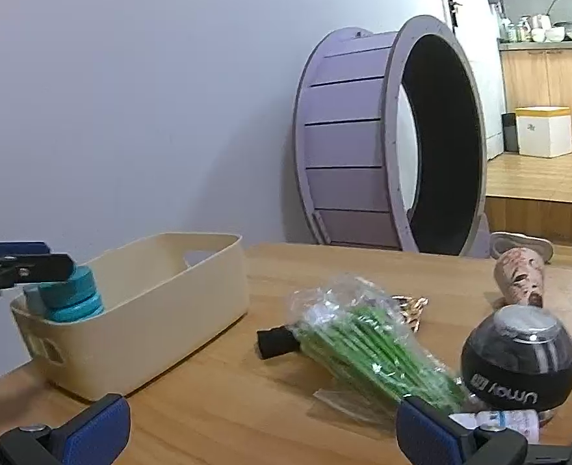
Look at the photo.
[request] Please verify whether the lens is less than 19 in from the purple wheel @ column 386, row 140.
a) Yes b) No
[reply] b)
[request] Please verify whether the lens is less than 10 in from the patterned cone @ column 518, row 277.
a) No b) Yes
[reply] a)
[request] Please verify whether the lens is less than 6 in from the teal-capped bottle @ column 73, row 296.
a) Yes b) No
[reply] b)
